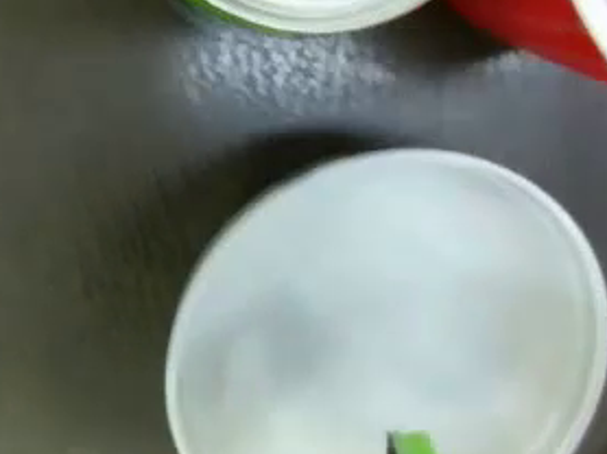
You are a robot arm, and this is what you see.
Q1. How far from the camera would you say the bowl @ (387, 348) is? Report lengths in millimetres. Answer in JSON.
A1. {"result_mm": 220}

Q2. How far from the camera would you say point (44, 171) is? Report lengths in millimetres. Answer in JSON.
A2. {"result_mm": 212}

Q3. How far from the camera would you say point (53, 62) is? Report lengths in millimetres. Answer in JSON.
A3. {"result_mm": 205}

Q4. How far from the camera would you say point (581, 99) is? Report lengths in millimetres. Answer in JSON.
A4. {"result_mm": 237}

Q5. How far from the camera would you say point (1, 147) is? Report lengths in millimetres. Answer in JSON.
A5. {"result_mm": 208}

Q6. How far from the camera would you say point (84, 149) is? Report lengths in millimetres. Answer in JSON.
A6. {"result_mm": 213}

